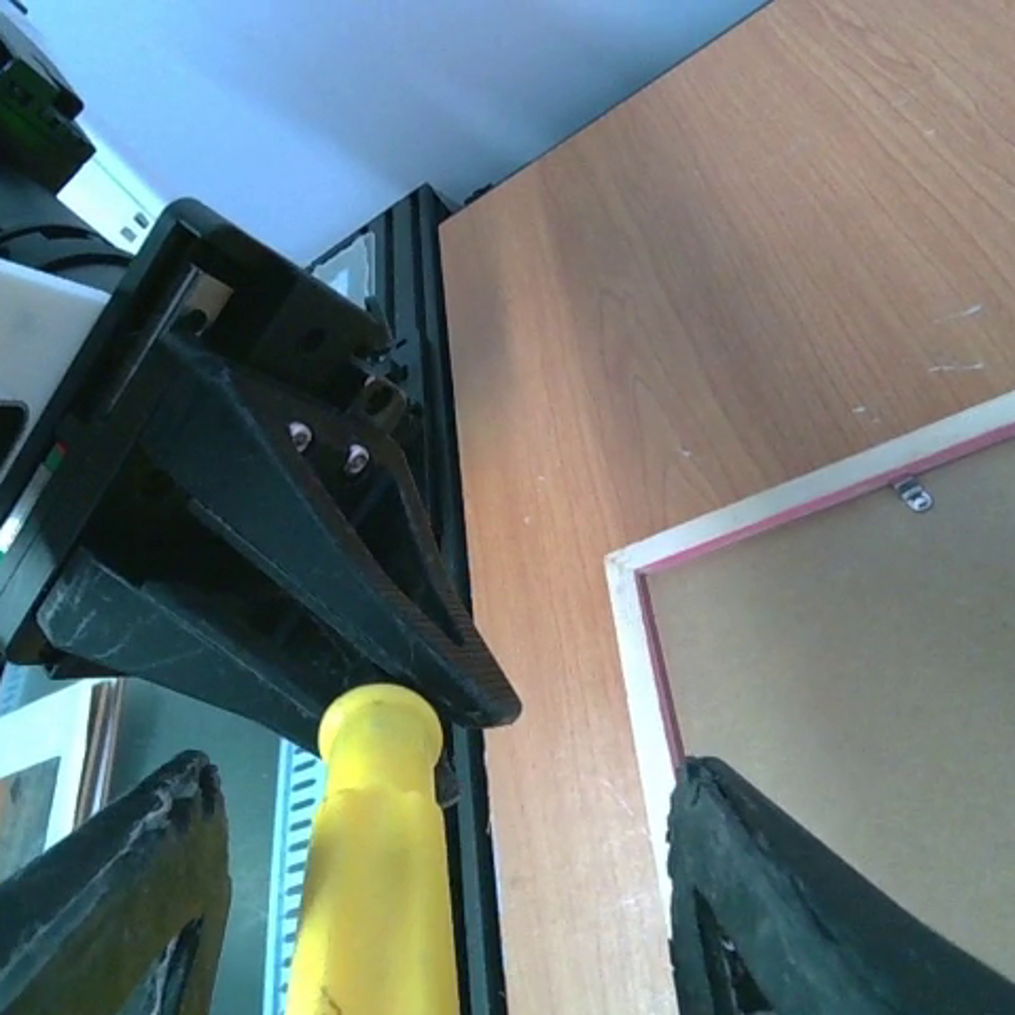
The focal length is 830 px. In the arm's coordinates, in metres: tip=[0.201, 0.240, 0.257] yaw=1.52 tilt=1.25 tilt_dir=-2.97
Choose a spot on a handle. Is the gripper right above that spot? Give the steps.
Handle: at (376, 848)
Going straight down, the gripper lands: below the image
Gap right in the image ~ -0.008 m
Gap up in the image ~ -0.006 m, after correcting for the viewing angle (in raw pixels, the point is above the landing spot)
Image right, in the arm's axes = (cos(yaw), sin(yaw)) = (cos(1.52), sin(1.52)) = (0.051, 0.999)
Image up, in the arm's axes = (-sin(yaw), cos(yaw)) = (-0.999, 0.051)
Move = gap right * image right + gap up * image up = -0.008 * (0.051, 0.999) + (-0.006) * (-0.999, 0.051) = (0.006, -0.008) m
New position = tip + move = (0.201, 0.240) + (0.006, -0.008) = (0.207, 0.232) m
Length of the move = sqrt(0.006**2 + (-0.008)**2) = 0.010 m
Lined up (within 0.02 m)? 0.010 < 0.02, so yes
